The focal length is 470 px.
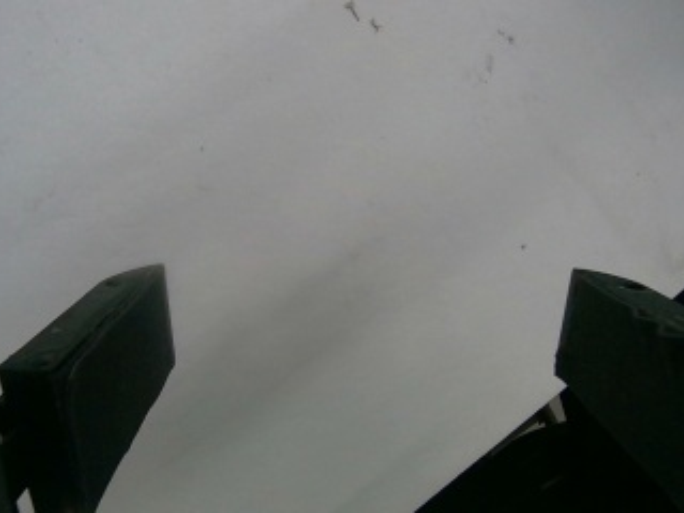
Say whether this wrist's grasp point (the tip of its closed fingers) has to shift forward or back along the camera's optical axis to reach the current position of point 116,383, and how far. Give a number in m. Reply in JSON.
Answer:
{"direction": "back", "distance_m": 0.041}

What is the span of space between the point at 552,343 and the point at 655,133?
0.308ft

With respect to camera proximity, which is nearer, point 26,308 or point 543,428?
point 26,308

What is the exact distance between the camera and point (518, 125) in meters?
0.181

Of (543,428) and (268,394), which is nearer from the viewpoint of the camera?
(268,394)

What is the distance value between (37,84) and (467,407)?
19.0 centimetres

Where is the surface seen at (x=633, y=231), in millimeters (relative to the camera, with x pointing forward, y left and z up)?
(189, -115, 10)

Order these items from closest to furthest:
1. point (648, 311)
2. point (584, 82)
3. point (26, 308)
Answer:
point (648, 311) < point (26, 308) < point (584, 82)

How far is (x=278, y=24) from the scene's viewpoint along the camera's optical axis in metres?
0.165

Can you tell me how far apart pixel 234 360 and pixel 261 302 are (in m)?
0.022

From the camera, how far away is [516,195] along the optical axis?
0.591ft

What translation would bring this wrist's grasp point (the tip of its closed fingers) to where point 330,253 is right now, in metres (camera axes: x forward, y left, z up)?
(0.053, 0.008, 0.009)

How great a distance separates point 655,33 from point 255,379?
0.207 m

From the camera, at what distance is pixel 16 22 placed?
0.149 meters

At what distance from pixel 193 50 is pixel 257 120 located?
0.108 ft

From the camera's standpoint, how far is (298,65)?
166 millimetres

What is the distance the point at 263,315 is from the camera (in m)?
0.163

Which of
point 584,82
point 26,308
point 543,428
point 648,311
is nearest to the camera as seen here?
point 648,311

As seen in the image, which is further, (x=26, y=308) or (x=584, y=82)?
(x=584, y=82)

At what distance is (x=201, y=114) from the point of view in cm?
16.0

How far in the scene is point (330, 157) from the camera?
0.550 ft

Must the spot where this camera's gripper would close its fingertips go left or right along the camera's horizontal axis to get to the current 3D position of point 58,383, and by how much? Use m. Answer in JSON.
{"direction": "left", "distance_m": 0.040}

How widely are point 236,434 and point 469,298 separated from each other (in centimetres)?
9.8

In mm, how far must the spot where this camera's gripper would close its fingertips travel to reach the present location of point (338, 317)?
56

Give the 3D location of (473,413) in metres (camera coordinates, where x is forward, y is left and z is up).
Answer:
(0.176, -0.049, -0.059)

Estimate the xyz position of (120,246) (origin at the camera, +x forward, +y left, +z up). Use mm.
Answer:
(154, 76, 3)

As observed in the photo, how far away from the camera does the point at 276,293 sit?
0.164 metres
